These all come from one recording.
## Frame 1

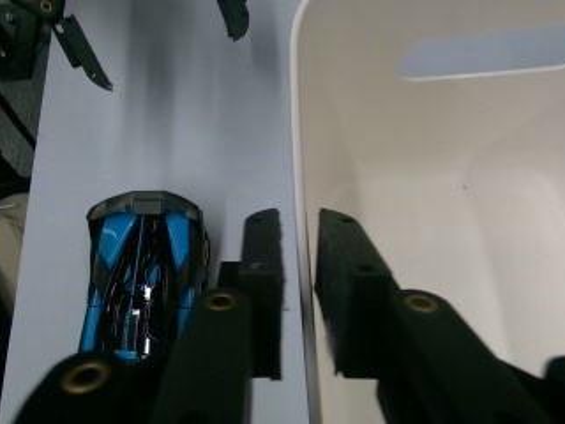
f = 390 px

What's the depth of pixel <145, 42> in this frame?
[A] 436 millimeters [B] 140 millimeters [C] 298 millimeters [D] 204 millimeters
C
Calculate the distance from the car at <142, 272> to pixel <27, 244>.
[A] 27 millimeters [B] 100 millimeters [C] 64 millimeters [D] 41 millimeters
B
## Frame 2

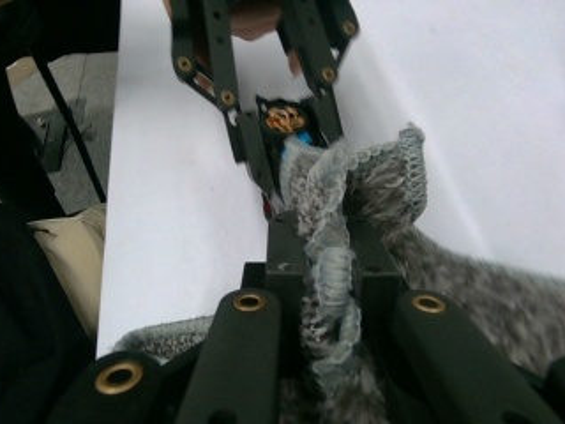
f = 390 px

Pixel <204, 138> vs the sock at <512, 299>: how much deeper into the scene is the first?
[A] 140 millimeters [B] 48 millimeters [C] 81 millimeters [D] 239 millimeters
A
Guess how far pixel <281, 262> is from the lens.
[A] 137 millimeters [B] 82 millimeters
B
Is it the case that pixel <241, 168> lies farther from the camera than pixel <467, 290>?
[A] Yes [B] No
A
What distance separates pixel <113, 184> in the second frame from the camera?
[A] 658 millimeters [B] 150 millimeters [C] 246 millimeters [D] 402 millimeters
C
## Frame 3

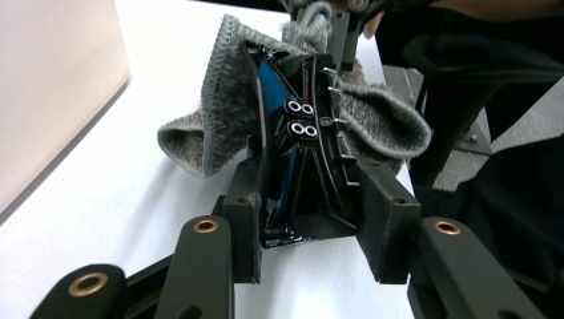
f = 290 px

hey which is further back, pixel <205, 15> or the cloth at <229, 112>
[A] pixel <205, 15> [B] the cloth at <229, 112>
A
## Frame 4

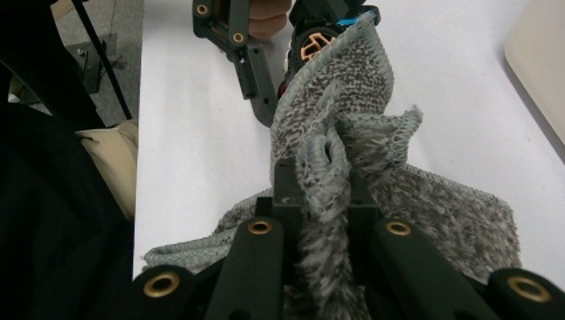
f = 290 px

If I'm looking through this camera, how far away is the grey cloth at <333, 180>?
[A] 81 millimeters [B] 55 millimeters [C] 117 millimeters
A
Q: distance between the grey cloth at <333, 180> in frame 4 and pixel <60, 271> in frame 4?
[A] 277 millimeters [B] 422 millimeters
A
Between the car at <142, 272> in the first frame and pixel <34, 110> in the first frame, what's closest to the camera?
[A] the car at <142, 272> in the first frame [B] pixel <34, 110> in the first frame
A
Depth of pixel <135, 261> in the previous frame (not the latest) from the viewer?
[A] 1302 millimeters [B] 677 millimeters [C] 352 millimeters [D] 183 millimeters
D
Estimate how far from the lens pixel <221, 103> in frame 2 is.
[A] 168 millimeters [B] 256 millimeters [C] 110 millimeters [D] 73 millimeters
A
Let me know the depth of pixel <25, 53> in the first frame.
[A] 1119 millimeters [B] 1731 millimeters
A
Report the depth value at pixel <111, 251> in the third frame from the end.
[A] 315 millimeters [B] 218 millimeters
B
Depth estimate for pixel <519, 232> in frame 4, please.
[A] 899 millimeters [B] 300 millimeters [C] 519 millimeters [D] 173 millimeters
D
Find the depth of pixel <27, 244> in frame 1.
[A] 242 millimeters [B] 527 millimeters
A
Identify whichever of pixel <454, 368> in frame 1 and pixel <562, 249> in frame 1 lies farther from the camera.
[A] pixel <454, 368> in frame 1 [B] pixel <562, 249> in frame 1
B
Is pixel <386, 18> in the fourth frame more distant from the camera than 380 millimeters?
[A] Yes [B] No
B
